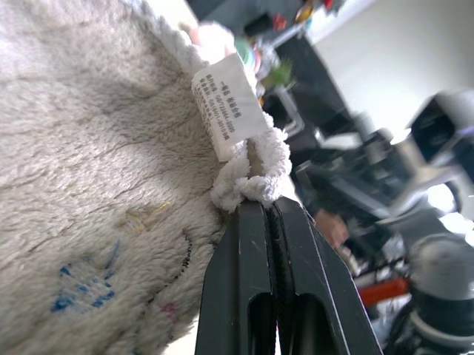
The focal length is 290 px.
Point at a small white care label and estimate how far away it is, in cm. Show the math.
Position in the image: (228, 106)
Endpoints: (202, 118), (256, 97)
Apparent size = √((256 - 202)² + (118 - 97)²) = 58 px
Actual size ≈ 2.1 cm
Distance = focal length × actual size / apparent size = 290 × 2.1 / 58 = 10.5 cm
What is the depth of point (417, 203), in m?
0.230
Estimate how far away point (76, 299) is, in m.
0.073
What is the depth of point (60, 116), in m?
0.098
